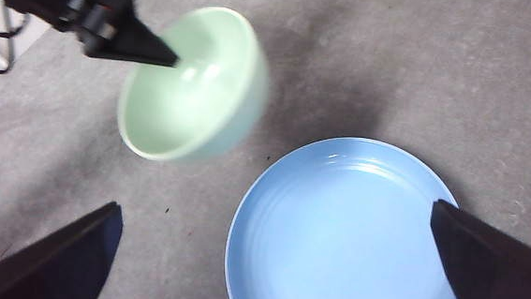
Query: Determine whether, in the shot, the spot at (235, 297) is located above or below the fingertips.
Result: Below.
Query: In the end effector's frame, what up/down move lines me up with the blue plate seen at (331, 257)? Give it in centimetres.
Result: 17.2 cm down.
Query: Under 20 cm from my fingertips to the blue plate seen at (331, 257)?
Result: Nope.
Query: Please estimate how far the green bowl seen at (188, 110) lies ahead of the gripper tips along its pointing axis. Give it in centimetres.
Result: 26.0 cm.
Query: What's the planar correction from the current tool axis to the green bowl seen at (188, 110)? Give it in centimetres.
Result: 8.1 cm left; 6.6 cm down.
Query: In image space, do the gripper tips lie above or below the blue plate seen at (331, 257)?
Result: Above.
